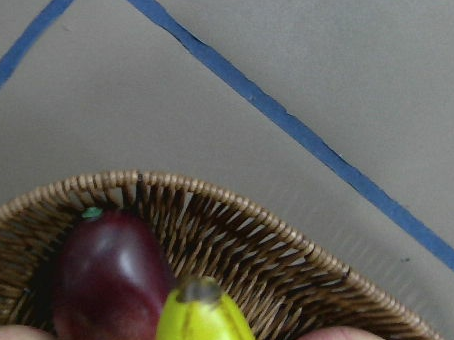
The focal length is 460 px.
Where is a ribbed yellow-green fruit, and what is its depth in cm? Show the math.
Location: (203, 327)
Edge pixels: (159, 322), (246, 322)
Size in the image = 246 − 159 = 87 px
True size ≈ 2.5 cm
Depth = focal length × true size ÷ size in the image = 460 × 2.5 ÷ 87 = 13.2 cm
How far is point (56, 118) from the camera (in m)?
0.253
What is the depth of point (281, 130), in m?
0.259
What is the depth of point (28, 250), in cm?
23.4
